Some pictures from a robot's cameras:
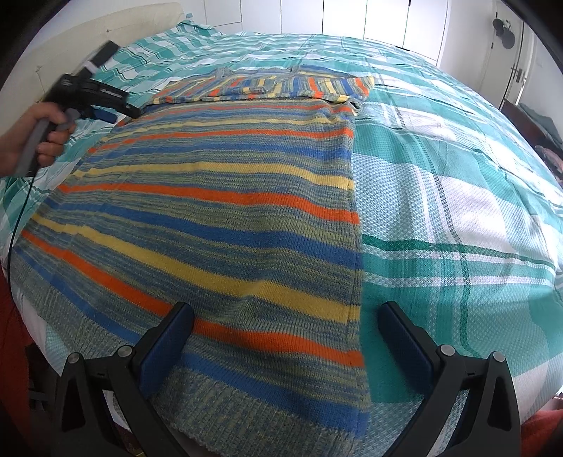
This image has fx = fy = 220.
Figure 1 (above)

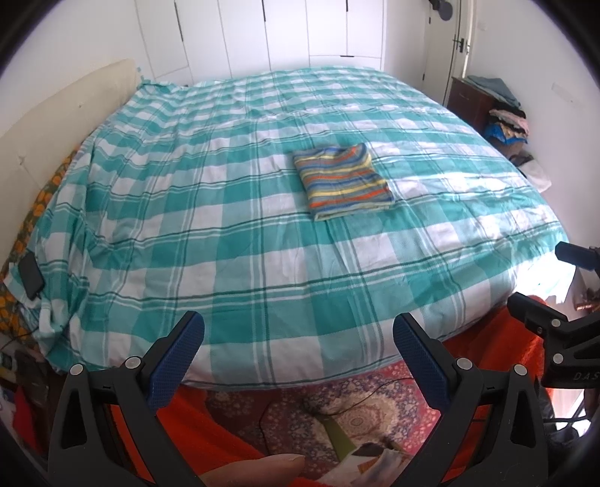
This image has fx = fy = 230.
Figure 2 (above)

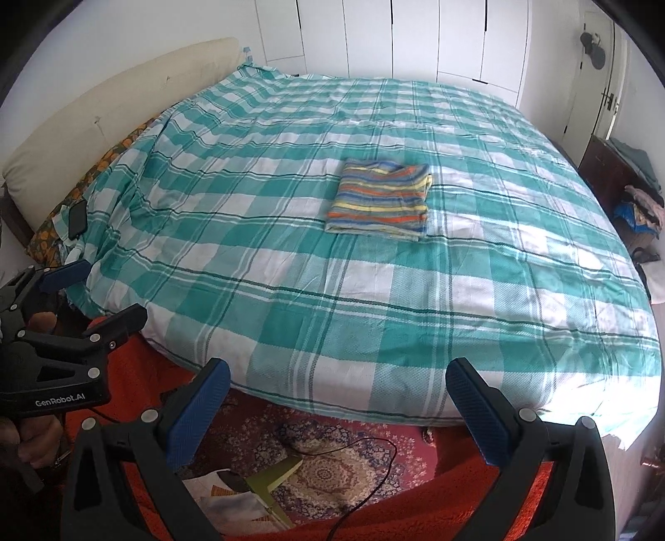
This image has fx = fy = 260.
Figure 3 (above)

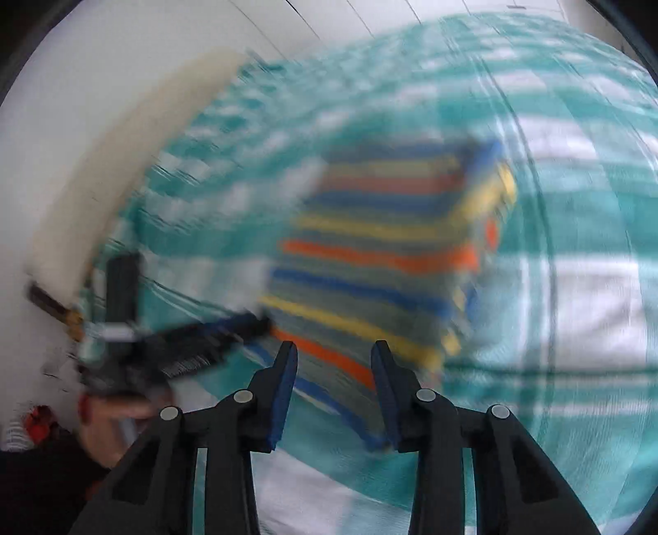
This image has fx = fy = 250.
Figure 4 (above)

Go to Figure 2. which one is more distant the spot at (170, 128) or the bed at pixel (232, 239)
the spot at (170, 128)
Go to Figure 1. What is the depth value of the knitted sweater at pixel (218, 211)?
5.0 inches
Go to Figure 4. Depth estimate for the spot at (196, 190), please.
23.3 inches
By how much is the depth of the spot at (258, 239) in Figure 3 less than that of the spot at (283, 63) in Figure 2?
47.7 inches
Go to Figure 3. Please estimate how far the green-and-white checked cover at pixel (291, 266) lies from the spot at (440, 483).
15.2 inches
